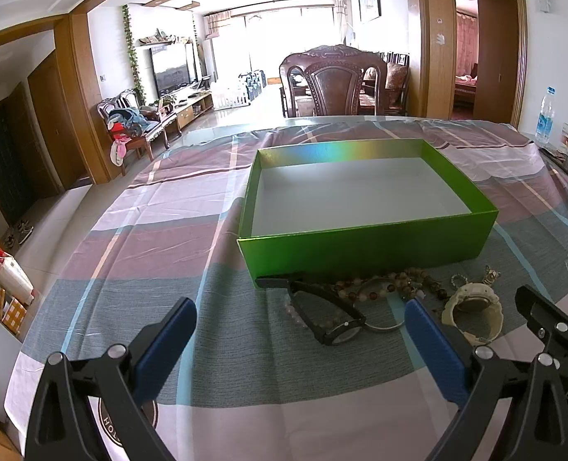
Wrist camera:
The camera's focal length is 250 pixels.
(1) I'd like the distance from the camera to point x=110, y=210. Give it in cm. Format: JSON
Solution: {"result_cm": 45.1}
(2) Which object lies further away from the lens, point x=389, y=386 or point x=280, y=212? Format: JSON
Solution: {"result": "point x=280, y=212"}
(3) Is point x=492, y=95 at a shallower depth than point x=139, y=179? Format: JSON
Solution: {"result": false}
